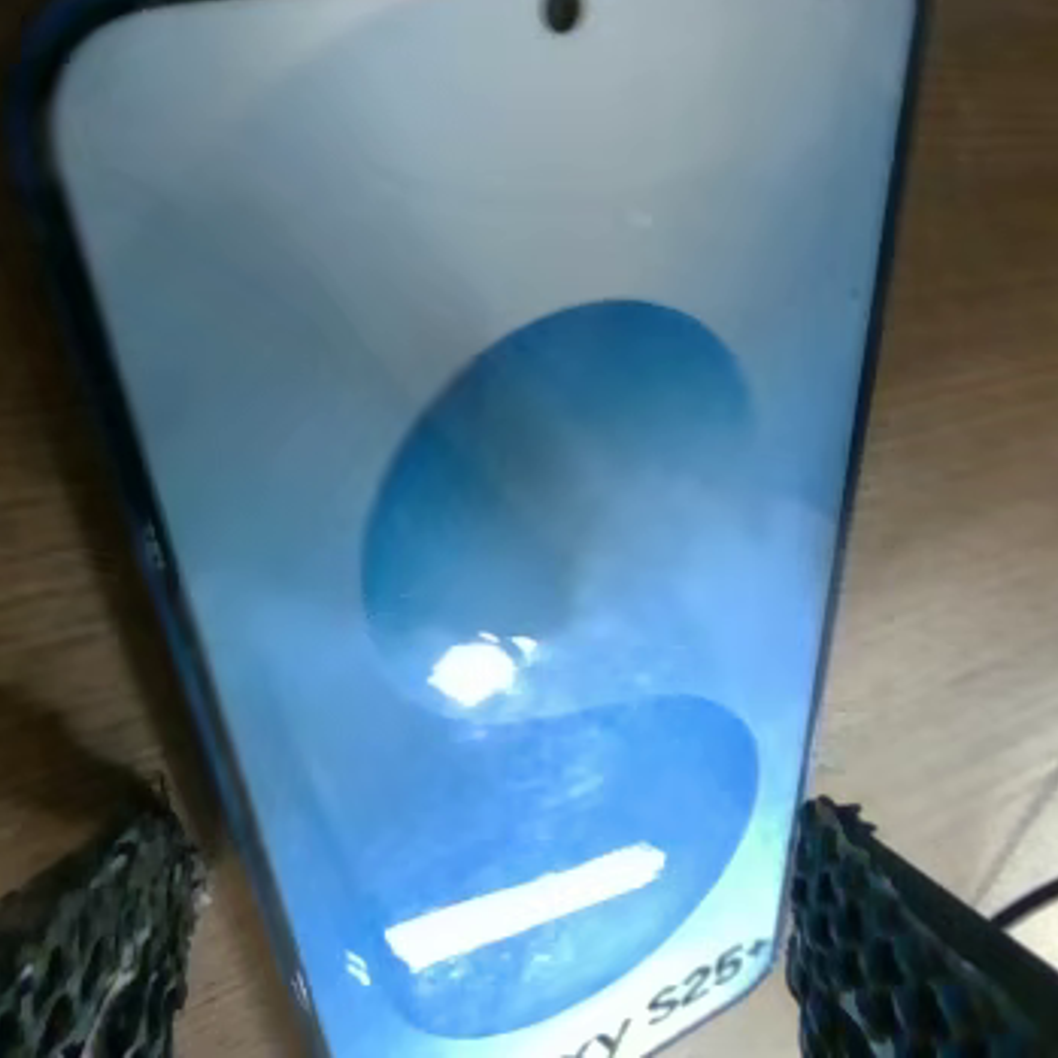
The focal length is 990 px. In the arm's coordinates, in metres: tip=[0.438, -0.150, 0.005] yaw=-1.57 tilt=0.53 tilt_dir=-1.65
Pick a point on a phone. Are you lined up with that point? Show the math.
Phone: at (462, 210)
Going straight down, the gripper lands at: (453, 801)
Offset right in the image ≈ 0.000 m
Offset up in the image ≈ 0.060 m
Image right, in the arm's axes = (cos(yaw), sin(yaw)) = (cos(-1.57), sin(-1.57)) = (0.001, -1.000)
Image up, in the arm's axes = (-sin(yaw), cos(yaw)) = (1.000, 0.001)
Move = offset right × image right + offset up × image up = 0.000 × (0.001, -1.000) + 0.060 × (1.000, 0.001) = (0.060, 0.000) m
Target = tip + move = (0.438, -0.150) + (0.060, 0.000) = (0.498, -0.150) m
Length of the move = √(0.060² + 0.000²) = 0.060 m
Lined up (within 0.02 m)? 0.060 ≥ 0.02, so no
